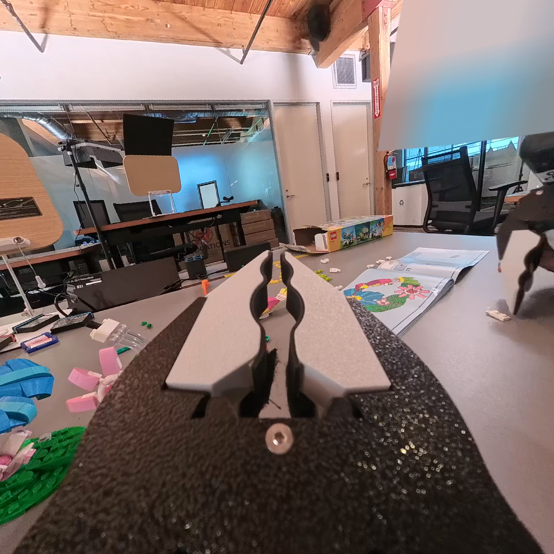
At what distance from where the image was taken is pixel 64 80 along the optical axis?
9.188 feet

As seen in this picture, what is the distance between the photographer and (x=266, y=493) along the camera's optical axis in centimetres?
4.2

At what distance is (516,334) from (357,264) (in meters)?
0.305

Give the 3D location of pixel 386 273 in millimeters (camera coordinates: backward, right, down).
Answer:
(-399, 188, -6)

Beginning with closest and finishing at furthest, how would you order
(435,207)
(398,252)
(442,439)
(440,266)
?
(442,439) < (440,266) < (398,252) < (435,207)

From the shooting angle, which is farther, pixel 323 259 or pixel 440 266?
pixel 323 259

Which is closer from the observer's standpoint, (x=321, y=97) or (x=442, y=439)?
(x=442, y=439)

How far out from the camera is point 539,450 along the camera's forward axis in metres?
0.133

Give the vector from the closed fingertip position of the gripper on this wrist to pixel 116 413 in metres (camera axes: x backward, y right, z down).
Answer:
(0.095, -0.040, 0.049)

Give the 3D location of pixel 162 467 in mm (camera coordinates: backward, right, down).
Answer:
(-45, -22, 37)

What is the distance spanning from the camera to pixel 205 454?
47mm

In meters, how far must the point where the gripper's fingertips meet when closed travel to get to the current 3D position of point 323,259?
0.463

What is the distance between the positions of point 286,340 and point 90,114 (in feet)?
15.007

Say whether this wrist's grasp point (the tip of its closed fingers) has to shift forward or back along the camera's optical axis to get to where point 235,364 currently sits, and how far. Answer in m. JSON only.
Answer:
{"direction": "back", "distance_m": 0.083}

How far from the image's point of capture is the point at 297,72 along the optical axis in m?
3.903

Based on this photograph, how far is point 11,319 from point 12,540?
585 millimetres

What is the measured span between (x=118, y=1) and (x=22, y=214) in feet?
13.749

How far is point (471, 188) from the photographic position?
1697 millimetres

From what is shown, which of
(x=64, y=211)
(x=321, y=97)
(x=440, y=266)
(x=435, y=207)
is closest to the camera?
(x=440, y=266)

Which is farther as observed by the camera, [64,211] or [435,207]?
[64,211]

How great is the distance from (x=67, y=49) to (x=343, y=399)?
4570 mm

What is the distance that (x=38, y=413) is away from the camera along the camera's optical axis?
229 millimetres

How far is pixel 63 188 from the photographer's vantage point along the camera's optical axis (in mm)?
3053

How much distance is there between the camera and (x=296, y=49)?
3.729 meters

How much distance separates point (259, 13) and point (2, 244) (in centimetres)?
480.1

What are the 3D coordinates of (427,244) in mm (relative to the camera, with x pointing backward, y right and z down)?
(-572, 371, -80)

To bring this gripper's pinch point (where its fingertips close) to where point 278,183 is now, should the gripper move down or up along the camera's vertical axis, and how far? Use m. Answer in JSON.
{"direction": "up", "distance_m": 1.721}
